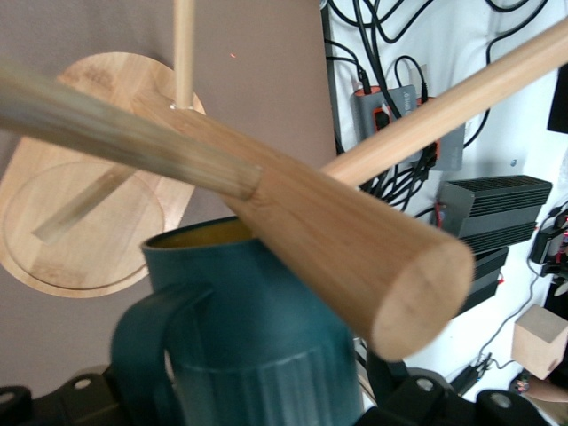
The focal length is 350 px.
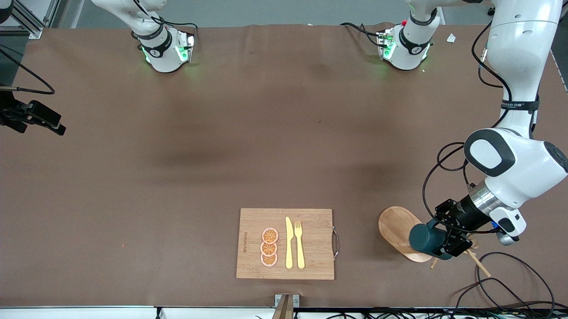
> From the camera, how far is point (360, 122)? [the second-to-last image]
Approximately 40.5 cm
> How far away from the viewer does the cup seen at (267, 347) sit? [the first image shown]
Approximately 10.1 cm
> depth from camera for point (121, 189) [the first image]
Approximately 29.3 cm
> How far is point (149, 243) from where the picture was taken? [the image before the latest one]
Approximately 13.1 cm
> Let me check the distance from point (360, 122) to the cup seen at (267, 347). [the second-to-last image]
Approximately 35.2 cm
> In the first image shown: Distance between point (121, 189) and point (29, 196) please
Approximately 6.5 cm
